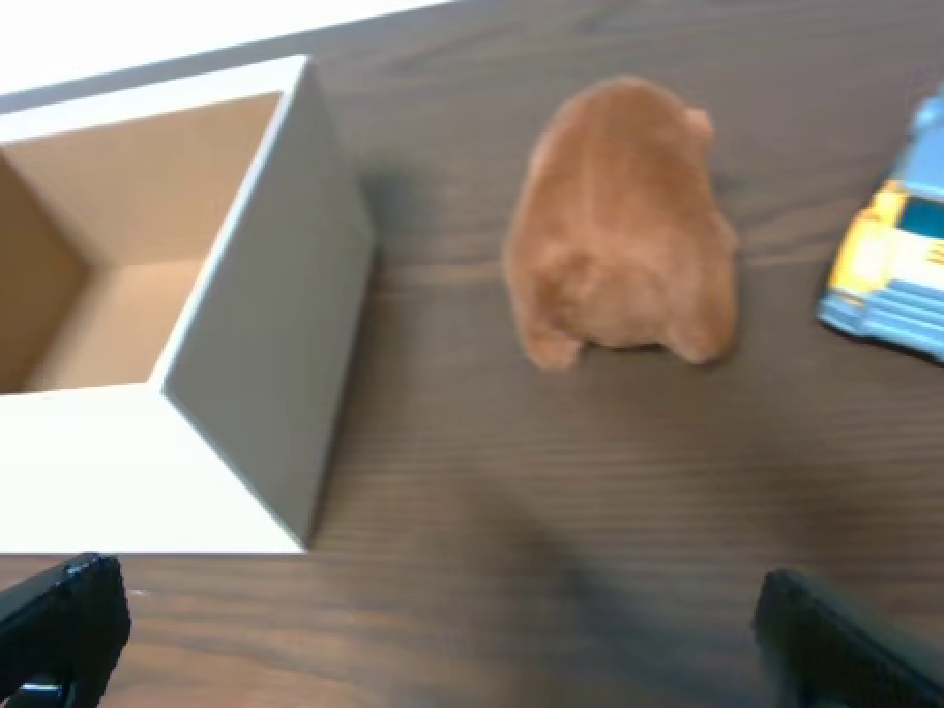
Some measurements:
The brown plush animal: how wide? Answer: 74 mm.
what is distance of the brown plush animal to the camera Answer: 226 mm.
